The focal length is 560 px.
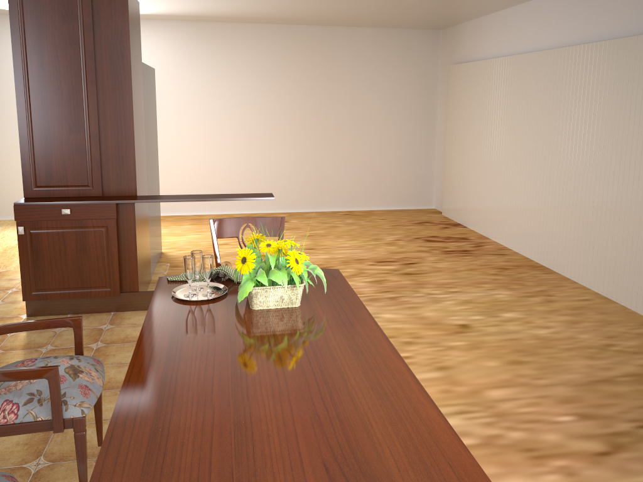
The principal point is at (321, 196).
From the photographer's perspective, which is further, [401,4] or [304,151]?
[304,151]

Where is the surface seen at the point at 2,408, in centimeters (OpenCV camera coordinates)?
(-94, 63, 164)

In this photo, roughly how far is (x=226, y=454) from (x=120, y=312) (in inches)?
119

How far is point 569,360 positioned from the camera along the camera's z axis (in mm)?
3213

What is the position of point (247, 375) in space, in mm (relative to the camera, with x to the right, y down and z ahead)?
(-190, 460, 1426)

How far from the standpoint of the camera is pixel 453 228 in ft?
21.6

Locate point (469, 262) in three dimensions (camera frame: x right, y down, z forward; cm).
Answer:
(138, 62, 519)

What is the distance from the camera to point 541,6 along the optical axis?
17.0 feet

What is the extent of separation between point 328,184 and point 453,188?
1666 millimetres

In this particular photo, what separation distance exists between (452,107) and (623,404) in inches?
189

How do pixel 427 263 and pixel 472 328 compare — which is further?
pixel 427 263

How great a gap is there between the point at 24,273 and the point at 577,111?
14.3 feet

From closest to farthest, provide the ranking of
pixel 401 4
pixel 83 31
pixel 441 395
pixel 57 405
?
pixel 57 405, pixel 441 395, pixel 83 31, pixel 401 4

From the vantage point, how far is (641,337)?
3.55 metres

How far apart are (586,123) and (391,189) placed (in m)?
3.50

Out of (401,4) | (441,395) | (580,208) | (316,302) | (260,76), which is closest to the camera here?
(316,302)

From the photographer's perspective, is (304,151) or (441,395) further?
(304,151)

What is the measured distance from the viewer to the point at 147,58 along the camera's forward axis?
271 inches

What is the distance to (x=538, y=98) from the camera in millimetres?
5144

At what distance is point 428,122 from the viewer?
7.69m

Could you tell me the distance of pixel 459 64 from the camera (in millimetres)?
6811

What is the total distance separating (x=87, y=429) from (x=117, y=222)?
1594 millimetres

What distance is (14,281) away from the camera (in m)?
4.49
